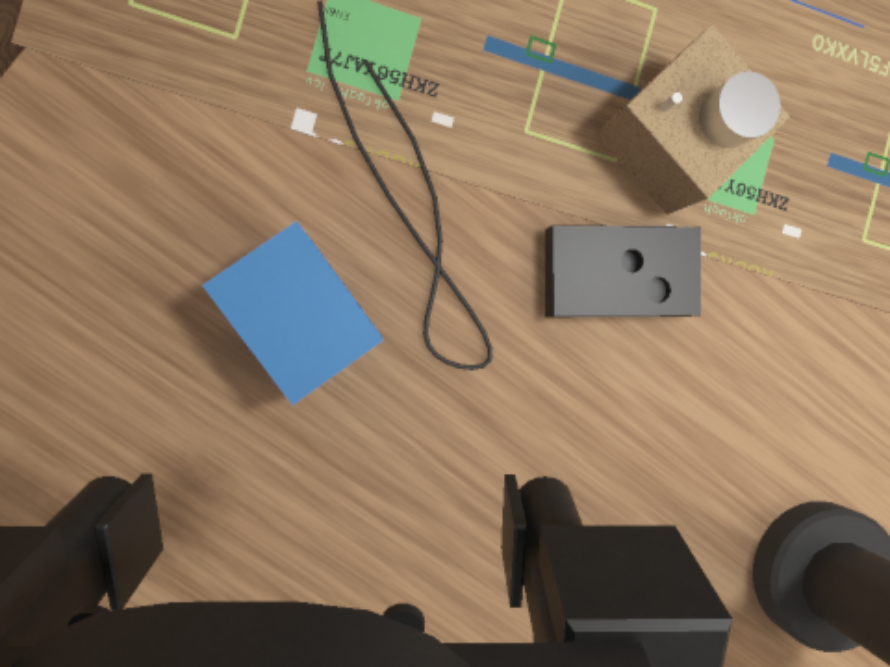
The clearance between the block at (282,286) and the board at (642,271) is 3.9 inches.
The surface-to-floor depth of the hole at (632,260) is 0.4 inches.
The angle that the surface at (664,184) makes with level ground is 90°.
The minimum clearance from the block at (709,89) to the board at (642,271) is 0.4 inches.
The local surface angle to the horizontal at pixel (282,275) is 0°.
